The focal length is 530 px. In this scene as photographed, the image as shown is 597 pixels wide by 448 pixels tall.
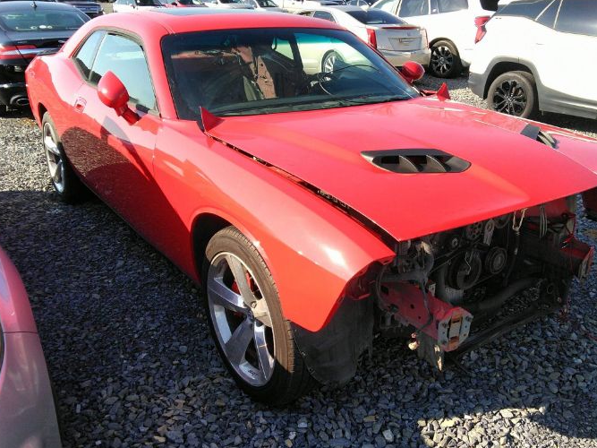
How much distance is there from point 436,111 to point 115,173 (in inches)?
79.1

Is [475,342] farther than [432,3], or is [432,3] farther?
[432,3]

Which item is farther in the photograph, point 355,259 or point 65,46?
point 65,46

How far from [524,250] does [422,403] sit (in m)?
0.95

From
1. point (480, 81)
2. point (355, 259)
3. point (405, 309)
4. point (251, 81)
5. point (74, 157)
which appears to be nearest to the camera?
point (355, 259)

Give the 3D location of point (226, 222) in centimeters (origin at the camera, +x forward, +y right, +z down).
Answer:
(245, -33, -1)

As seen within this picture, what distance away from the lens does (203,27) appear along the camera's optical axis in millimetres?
3219

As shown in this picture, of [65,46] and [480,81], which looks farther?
[480,81]

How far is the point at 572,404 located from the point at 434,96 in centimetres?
211

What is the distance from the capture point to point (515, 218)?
2491 millimetres

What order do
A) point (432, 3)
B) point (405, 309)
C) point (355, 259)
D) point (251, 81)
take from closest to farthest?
point (355, 259) → point (405, 309) → point (251, 81) → point (432, 3)

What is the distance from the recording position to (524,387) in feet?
8.38

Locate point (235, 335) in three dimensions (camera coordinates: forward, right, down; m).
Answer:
(2.51, -0.29, 0.53)

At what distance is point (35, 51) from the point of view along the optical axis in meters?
7.44

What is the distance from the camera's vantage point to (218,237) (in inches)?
94.3

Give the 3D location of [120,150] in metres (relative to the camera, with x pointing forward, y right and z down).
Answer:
(3.20, -1.05, -0.43)

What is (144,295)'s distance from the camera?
11.1 feet

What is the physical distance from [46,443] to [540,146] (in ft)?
7.70

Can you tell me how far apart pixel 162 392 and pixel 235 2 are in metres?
24.6

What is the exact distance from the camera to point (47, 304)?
3.31 meters

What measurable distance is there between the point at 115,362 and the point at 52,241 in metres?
1.71

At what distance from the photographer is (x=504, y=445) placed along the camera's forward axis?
7.33 ft

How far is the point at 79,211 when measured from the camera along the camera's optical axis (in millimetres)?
4625
